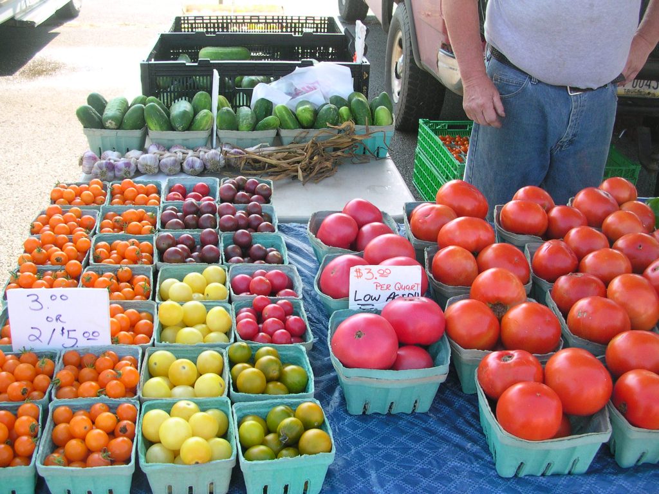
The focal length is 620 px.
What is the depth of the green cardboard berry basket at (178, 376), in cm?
170.4
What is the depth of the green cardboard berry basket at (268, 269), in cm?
217.6
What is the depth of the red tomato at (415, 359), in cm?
162.1
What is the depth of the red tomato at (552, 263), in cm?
189.8
